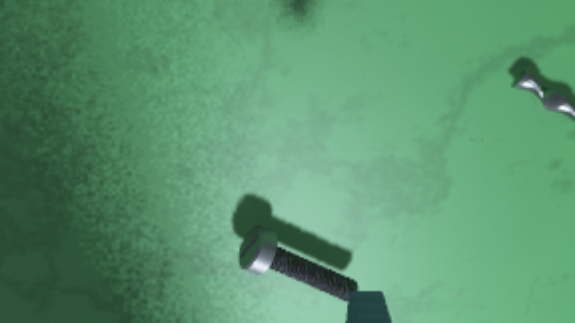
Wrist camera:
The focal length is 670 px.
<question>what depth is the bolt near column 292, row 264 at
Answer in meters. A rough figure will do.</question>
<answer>0.17 m.</answer>
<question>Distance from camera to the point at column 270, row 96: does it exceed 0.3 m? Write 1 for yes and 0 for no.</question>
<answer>0</answer>
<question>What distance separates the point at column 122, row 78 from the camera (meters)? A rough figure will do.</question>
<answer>0.14 m.</answer>
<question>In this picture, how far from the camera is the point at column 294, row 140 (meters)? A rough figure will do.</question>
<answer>0.16 m.</answer>
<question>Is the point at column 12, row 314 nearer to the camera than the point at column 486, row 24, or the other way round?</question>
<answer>The point at column 486, row 24.</answer>
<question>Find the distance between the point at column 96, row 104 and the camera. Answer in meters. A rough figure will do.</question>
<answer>0.15 m.</answer>
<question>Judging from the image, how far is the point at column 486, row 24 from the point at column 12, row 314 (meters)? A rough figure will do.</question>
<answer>0.14 m.</answer>
